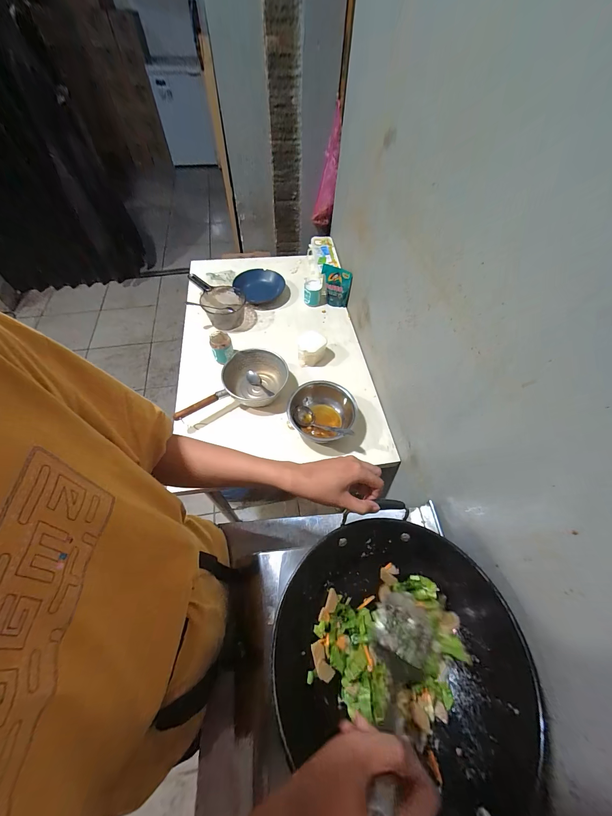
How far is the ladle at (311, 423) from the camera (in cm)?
76.2
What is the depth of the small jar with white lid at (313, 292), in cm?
105.5
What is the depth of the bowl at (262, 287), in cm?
109.0
